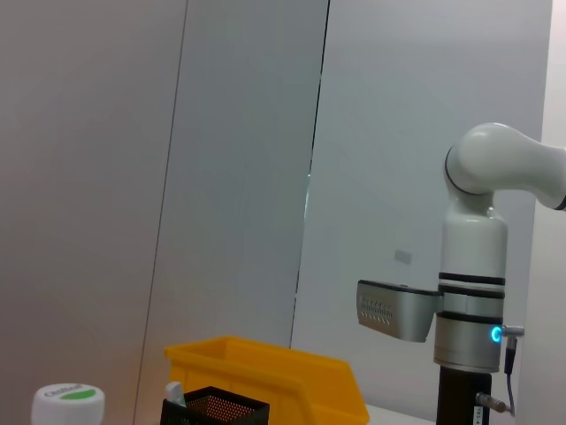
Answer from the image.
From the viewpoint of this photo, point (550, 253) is 206.5 centimetres away.
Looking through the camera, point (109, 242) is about 62.4 centimetres away.
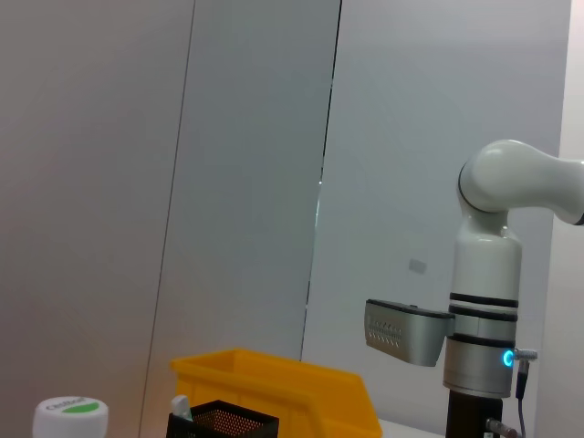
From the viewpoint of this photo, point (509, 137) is 92.1 centimetres away.
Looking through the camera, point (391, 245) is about 98.3 centimetres away.
